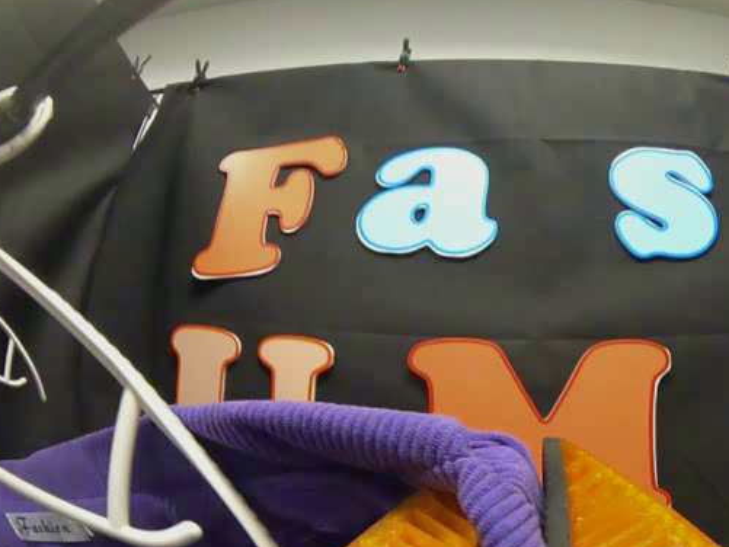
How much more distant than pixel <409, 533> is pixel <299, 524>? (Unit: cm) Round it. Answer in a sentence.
Subtracting the depth of pixel <409, 533> from that of pixel <299, 524> gives 6 centimetres.
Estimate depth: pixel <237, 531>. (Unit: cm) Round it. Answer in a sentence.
The depth of pixel <237, 531> is 16 centimetres.
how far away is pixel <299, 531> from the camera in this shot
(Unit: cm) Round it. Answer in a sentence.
The distance between the lens and pixel <299, 531> is 15 centimetres.
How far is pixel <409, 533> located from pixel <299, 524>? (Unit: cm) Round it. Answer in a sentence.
The distance separating pixel <409, 533> and pixel <299, 524> is roughly 8 centimetres.
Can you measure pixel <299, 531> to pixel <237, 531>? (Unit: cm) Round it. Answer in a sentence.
The straight-line distance between pixel <299, 531> and pixel <237, 531> is 3 centimetres.
